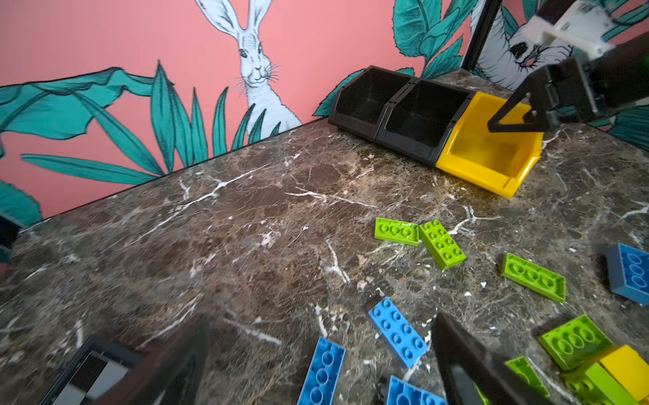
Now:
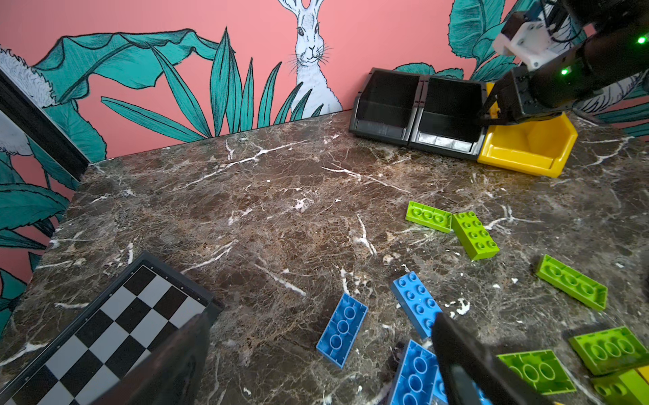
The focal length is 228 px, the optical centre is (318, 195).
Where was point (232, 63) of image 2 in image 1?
[172, 96]
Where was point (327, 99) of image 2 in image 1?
[284, 116]
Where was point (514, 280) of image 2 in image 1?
[483, 285]
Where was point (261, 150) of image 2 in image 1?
[219, 183]
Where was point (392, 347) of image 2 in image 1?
[375, 384]
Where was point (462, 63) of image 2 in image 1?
[411, 62]
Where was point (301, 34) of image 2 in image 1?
[244, 56]
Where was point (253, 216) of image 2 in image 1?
[217, 262]
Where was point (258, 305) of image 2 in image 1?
[231, 366]
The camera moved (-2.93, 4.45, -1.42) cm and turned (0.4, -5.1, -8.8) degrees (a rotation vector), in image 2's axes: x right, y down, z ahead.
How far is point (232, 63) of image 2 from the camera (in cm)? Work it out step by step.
Same point in image 1: (172, 96)
Lens distortion: small, but non-square pixels can throw off triangulation
Depth by eye ≈ 46.8 cm
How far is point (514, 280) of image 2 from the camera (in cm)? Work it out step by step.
Same point in image 1: (483, 285)
Lens distortion: small
With the camera's turn undone = (483, 285) rotated by (-0.4, 5.1, 8.8) degrees = (499, 321)
Parallax in y = 321 - 280 = 41 px
Pixels from centre = 321 - 195 = 126 px
Depth = (focal length × move down - pixels from centre × move ahead) / parallax = (228 × 4.45 - 126 × (-1.42)) / 41 = (1014.6 - (-178.92)) / 41 = 1193.52 / 41 = 29.1 cm
